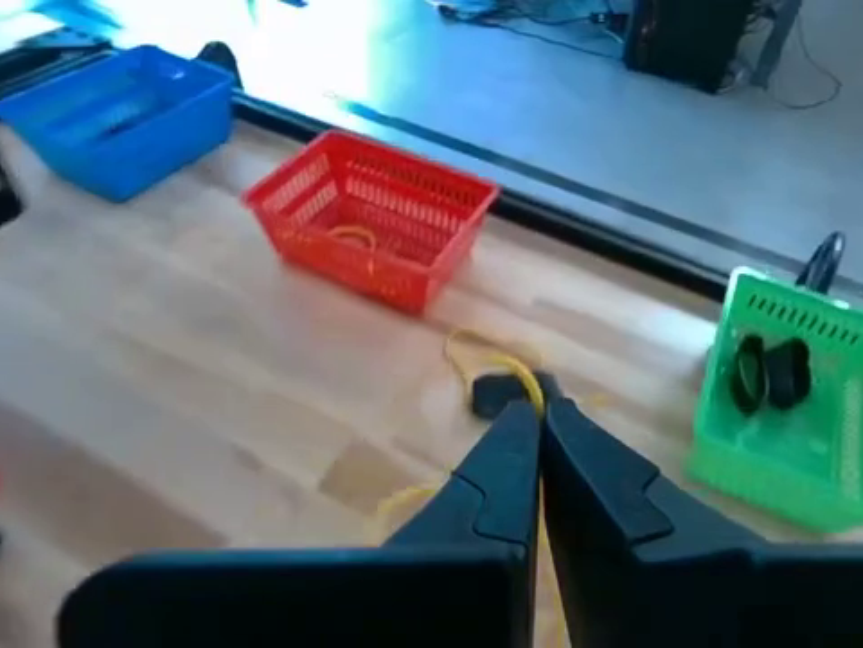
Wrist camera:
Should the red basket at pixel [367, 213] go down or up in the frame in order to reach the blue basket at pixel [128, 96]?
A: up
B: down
A
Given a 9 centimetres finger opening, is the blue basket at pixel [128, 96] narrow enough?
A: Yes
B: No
B
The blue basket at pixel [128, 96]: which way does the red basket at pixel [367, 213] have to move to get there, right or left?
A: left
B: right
A
